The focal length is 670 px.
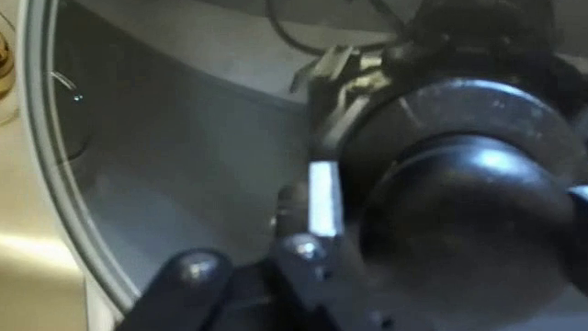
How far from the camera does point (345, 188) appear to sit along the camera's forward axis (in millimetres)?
172

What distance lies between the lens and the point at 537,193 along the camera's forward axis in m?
0.150

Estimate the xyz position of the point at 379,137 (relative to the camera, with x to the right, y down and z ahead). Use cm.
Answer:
(2.1, -0.7, 16.6)

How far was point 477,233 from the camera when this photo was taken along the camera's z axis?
15.2 centimetres

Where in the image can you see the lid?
(166, 183)

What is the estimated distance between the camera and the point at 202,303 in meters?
0.108

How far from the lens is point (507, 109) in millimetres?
161

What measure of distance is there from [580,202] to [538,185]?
0.011 m

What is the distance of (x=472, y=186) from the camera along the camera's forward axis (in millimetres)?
150

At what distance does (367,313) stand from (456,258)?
0.202 feet

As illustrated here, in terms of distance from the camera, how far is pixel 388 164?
0.166m

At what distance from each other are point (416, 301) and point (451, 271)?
1.1cm

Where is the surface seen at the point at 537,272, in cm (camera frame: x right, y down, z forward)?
(5.6, 2.5, 15.5)

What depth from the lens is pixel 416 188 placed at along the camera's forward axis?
15.2 cm
